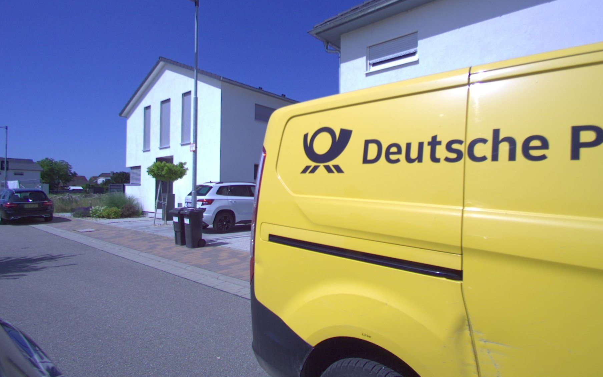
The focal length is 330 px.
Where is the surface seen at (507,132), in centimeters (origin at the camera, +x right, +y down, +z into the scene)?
(68, -18, 112)

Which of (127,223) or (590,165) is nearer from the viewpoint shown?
(590,165)

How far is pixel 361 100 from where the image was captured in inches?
86.6

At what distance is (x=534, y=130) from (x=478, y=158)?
0.25m

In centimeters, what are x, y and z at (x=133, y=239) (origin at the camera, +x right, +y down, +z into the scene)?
(-473, 140, 928)

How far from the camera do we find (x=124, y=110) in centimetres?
1841

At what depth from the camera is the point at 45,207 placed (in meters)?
13.7

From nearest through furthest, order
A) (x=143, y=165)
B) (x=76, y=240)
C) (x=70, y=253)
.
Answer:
1. (x=70, y=253)
2. (x=76, y=240)
3. (x=143, y=165)

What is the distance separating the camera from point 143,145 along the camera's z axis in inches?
688

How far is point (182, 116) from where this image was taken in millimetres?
15031

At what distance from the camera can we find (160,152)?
16.2 meters

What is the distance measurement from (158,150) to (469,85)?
1708 cm

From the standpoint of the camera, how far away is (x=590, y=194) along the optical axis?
1.06 meters

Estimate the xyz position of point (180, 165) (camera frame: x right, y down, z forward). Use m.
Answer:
(-5.48, -0.99, 14.85)

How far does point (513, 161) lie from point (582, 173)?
19 cm

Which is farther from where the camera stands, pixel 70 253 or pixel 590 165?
pixel 70 253

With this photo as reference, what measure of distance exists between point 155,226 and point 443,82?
12789 mm

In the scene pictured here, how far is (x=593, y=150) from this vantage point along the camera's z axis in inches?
42.6

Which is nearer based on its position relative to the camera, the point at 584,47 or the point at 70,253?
the point at 584,47

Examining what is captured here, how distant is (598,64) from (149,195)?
1802 cm

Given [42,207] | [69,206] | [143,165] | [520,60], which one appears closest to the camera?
[520,60]

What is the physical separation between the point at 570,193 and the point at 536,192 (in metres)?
0.10

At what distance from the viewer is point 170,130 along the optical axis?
1557cm
